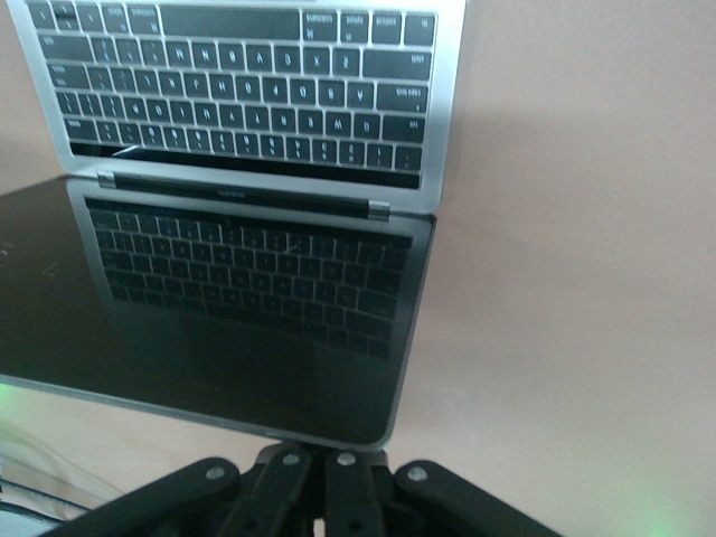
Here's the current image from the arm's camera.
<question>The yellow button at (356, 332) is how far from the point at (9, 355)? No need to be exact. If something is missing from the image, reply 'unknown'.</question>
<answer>unknown</answer>
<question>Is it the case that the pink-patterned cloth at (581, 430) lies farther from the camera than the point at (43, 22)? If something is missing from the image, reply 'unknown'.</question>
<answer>unknown</answer>
<question>depth check: the point at (393, 483) vs the point at (236, 64), which is farther</question>
<answer>the point at (236, 64)</answer>
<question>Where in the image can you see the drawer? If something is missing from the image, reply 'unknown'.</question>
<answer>unknown</answer>
